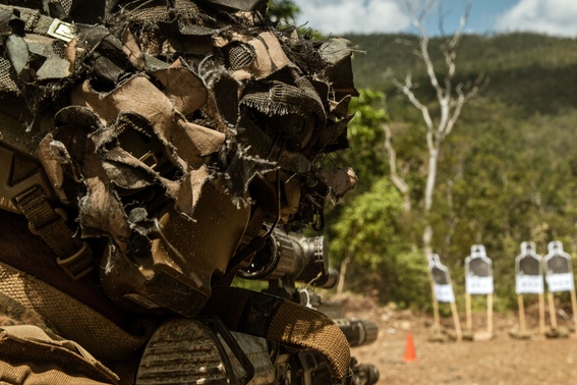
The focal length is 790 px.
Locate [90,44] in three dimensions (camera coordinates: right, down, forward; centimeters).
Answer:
(-28, -21, 113)

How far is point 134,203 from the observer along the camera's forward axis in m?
1.10

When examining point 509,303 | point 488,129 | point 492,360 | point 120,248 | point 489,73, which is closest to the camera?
point 120,248

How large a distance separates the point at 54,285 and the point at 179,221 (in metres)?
0.21

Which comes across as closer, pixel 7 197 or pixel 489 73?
pixel 7 197

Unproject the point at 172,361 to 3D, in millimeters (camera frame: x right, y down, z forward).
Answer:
(-172, 251, 1172)

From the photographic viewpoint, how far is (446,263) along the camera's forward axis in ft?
46.0

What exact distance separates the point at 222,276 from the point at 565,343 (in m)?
9.10

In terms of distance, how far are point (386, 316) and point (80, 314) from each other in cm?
1131

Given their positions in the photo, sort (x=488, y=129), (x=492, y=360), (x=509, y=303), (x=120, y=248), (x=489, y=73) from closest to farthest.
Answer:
(x=120, y=248)
(x=492, y=360)
(x=509, y=303)
(x=488, y=129)
(x=489, y=73)

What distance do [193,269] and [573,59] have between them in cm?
6780

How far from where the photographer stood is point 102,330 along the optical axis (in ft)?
3.90

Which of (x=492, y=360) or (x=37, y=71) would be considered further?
(x=492, y=360)

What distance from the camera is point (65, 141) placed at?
1.11m

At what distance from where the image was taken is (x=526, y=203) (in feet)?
58.6

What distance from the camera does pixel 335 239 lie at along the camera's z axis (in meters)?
14.0

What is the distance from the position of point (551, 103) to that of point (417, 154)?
43.1 meters

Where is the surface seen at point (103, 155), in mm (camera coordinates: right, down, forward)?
(-248, -49, 1076)

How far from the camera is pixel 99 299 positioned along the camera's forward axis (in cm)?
120

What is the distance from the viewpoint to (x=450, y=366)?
28.0ft

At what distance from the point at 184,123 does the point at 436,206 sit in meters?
13.4

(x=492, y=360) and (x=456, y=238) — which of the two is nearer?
(x=492, y=360)

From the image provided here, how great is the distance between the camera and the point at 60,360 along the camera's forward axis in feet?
3.26
